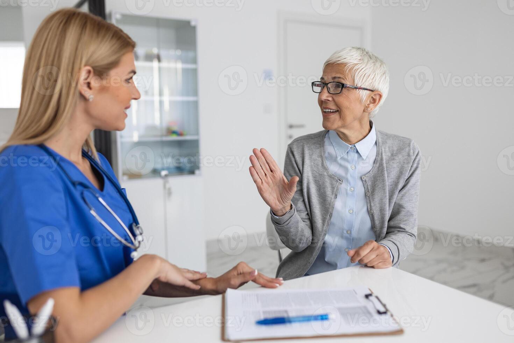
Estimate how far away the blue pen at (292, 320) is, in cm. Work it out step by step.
Edges: (255, 322), (330, 316)
True size across the view ≈ 17.2 cm
Size in pixels = √((330 - 255)² + (322 - 316)²) = 75 px
Focal length ≈ 420 px
Depth = focal length × true size / size in pixels = 420 × 17.2 / 75 = 96.3 cm
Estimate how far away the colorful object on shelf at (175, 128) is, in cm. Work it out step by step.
Edges: (165, 133), (185, 133)
True size across the view ≈ 16.9 cm
Size in pixels = 185 - 165 = 20 px
Depth = focal length × true size / size in pixels = 420 × 16.9 / 20 = 354.9 cm
